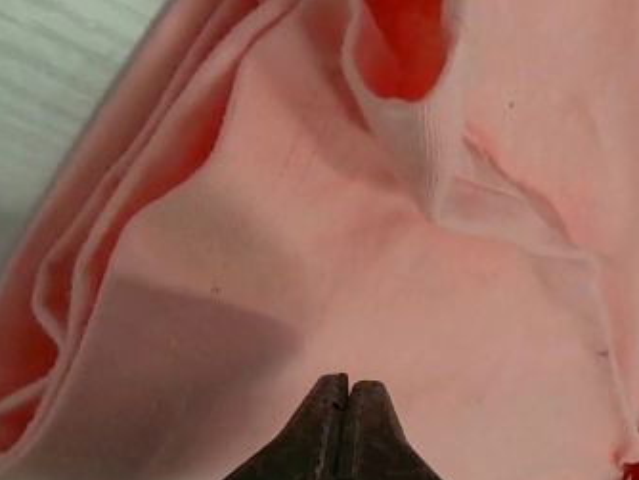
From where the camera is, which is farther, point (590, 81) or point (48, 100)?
point (590, 81)

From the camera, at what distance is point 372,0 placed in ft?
0.407

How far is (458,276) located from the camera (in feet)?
0.643

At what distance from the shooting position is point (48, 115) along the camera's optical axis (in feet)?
0.379

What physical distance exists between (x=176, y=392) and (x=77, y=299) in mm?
29

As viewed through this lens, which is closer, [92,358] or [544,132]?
[92,358]

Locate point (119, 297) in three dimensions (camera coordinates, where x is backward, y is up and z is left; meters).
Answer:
(-0.118, -0.009, 0.031)

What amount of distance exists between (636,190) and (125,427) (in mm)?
188

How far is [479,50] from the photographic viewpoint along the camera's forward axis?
16.6cm

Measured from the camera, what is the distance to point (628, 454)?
1.374ft

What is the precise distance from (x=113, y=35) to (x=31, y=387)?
0.054 metres

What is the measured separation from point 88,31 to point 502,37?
0.306 ft

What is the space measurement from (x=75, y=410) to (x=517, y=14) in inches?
4.89

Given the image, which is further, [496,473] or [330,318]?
[496,473]

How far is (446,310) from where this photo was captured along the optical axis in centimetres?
20.1

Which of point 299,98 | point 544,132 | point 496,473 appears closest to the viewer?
point 299,98

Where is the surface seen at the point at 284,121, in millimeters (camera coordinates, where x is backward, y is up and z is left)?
(-131, 20, 6)

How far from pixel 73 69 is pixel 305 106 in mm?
38

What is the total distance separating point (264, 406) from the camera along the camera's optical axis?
15.6cm

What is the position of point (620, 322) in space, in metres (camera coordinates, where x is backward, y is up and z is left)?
(-0.300, -0.034, -0.125)

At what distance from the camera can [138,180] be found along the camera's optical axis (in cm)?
12.0

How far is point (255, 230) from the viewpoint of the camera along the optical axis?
13.7 centimetres

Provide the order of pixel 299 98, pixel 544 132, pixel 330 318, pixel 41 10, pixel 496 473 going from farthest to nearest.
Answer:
pixel 496 473 > pixel 544 132 > pixel 330 318 > pixel 299 98 > pixel 41 10
